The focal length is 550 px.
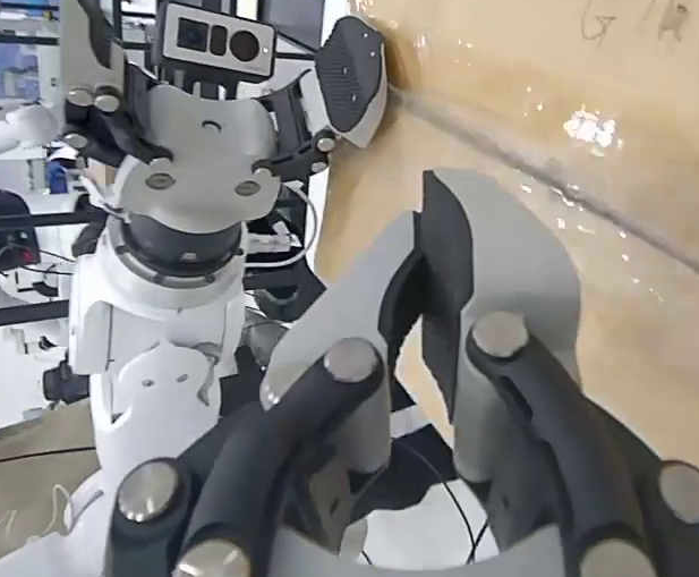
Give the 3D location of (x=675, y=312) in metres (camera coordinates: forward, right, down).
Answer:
(0.134, 0.083, 0.009)

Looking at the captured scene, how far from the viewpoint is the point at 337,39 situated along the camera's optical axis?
252mm

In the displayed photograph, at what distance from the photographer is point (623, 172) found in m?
0.140

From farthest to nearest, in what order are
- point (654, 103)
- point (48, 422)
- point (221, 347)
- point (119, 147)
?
1. point (48, 422)
2. point (221, 347)
3. point (119, 147)
4. point (654, 103)

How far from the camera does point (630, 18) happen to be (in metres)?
0.127

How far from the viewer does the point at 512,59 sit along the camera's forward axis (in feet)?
0.559

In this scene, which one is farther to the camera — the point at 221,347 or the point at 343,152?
the point at 221,347

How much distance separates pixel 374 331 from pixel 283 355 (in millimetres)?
15

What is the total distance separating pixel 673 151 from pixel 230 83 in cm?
25.3

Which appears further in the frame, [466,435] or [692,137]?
[692,137]

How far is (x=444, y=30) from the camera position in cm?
20.1

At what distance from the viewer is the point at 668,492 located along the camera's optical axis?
6.7 cm

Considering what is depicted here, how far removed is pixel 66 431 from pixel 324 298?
3.216ft

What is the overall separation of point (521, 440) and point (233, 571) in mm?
38

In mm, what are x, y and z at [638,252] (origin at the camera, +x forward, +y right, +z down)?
(140, 77, -7)

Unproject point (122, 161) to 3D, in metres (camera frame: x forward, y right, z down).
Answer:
(0.252, -0.099, -0.054)

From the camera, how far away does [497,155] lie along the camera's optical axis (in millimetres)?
187

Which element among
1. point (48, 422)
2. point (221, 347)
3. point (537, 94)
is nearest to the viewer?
point (537, 94)

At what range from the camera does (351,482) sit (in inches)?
3.62

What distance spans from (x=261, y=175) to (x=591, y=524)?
0.749 ft

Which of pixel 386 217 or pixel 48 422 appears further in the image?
pixel 48 422

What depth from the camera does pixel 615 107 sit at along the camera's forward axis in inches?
5.42

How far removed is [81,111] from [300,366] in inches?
7.53
